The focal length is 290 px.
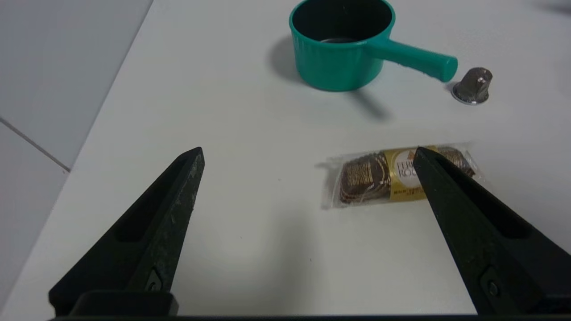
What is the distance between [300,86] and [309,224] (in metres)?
0.175

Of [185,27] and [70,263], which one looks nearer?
[70,263]

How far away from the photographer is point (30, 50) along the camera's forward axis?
271 mm

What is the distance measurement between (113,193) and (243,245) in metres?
0.148

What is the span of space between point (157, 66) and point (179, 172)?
0.357m

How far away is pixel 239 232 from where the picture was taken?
9.71 inches

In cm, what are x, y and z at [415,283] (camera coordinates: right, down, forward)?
(9.6, 8.9, 20.9)

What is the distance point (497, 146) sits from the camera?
0.268m

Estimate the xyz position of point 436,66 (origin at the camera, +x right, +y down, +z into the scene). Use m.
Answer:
(0.119, -0.076, 0.224)

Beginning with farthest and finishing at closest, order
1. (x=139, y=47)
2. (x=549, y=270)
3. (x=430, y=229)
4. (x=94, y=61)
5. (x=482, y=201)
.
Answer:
(x=139, y=47) → (x=94, y=61) → (x=430, y=229) → (x=482, y=201) → (x=549, y=270)

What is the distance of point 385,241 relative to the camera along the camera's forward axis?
22.9cm

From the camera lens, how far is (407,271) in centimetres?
21.5

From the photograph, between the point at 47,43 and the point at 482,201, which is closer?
the point at 482,201

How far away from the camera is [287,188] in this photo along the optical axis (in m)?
0.266

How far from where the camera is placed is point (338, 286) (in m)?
0.214

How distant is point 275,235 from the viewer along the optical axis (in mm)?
242

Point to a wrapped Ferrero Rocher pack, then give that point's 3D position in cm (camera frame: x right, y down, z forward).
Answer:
[403, 175], at (9.4, 1.0, 22.7)

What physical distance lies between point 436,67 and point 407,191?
0.101 m
